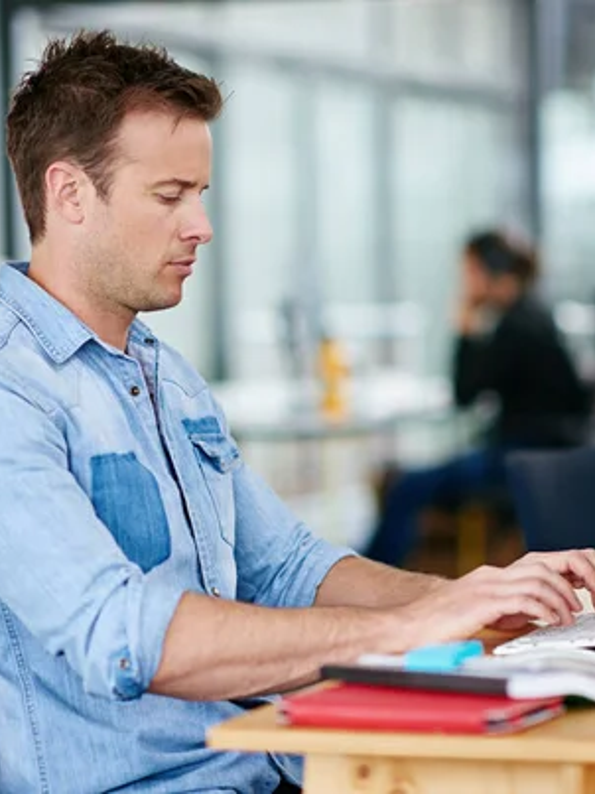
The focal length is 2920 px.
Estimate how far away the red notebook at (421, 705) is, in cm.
248.3
